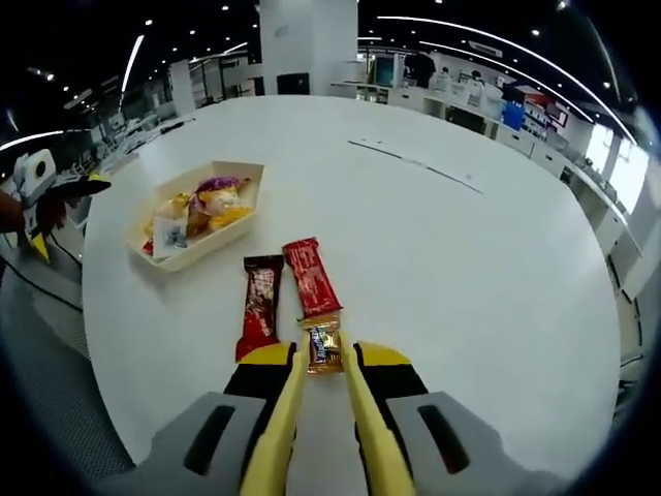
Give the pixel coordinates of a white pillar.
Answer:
[293,47]

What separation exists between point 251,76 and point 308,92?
1.51m

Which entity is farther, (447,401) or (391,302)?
(391,302)

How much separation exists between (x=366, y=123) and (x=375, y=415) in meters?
0.66

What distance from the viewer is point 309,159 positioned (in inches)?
14.54

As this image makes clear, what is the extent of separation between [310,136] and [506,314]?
1.642 feet

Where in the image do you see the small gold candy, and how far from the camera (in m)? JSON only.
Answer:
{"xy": [322, 348], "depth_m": 0.122}

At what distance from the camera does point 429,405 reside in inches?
2.05

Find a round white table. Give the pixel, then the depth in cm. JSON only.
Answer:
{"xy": [475, 269], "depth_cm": 19.8}

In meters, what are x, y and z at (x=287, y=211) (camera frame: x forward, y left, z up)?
(0.264, 0.050, 0.047)

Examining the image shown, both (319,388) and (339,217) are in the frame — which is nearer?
(319,388)

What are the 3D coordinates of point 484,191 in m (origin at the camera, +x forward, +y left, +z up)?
(0.314, -0.286, 0.105)

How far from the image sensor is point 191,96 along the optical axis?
3936mm

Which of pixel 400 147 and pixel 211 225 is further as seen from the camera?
pixel 400 147

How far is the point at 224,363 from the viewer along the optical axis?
0.14 m

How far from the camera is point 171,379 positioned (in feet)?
0.40

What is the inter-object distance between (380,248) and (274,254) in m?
0.11

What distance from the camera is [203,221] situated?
223 millimetres

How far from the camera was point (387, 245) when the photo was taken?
0.734 feet

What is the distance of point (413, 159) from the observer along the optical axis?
1.246ft
